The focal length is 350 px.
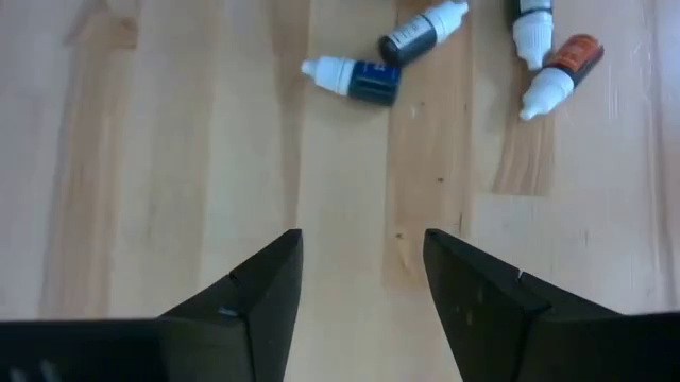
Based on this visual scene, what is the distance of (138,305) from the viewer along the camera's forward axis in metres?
0.17

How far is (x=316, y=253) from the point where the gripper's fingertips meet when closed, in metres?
0.07

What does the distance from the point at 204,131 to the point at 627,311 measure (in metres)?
0.23

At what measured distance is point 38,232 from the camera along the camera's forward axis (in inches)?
6.76

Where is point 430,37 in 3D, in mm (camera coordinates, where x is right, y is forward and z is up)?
(46, 168, 74)

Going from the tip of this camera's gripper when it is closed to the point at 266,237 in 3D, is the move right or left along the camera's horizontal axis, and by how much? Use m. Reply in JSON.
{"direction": "left", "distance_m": 0.046}

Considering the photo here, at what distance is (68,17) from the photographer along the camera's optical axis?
18.3 cm

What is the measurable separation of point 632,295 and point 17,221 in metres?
0.31

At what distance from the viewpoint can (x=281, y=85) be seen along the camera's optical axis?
18.0 centimetres

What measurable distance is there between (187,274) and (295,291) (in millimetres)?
101

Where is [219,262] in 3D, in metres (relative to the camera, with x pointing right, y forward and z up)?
(-0.059, 0.171, -0.036)

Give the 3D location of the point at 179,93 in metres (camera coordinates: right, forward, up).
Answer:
(-0.083, 0.179, 0.050)

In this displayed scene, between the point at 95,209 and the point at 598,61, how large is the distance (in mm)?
263

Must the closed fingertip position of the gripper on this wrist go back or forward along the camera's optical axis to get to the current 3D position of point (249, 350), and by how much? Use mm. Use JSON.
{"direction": "back", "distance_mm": 50}

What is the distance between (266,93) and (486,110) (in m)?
0.12

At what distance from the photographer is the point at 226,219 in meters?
0.17

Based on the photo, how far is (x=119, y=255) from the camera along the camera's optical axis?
0.17 metres

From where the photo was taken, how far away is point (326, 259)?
0.17 m

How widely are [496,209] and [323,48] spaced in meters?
0.12

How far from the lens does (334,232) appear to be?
0.568ft

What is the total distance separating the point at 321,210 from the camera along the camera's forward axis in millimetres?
174

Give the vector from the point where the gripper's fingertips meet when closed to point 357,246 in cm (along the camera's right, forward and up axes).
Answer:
(0.0, 6.3, -1.0)
